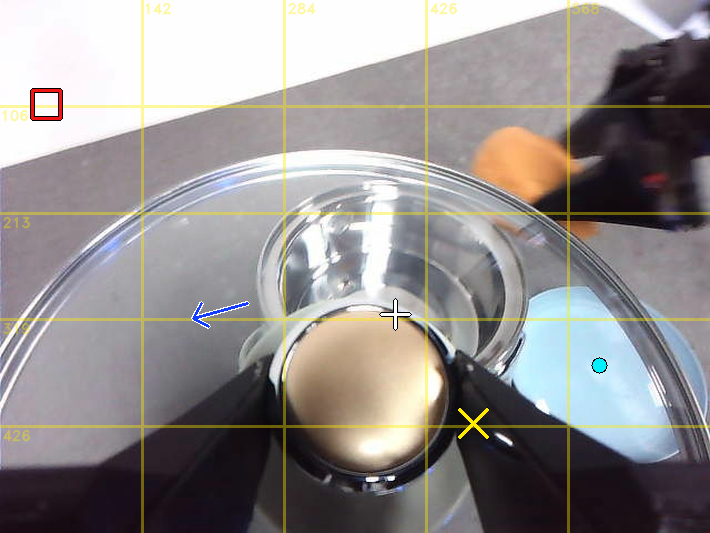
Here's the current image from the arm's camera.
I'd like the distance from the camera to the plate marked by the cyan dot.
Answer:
Approximately 54.1 centimetres.
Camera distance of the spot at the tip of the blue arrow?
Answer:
Approximately 56.8 centimetres.
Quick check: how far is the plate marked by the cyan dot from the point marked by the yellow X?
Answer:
Approximately 49.0 centimetres.
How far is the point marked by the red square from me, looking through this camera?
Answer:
Approximately 68.2 centimetres.
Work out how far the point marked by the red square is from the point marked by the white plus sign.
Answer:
Approximately 74.9 centimetres.
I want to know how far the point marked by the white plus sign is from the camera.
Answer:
Approximately 11.8 centimetres.
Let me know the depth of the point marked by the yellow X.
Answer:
Approximately 11.3 centimetres.
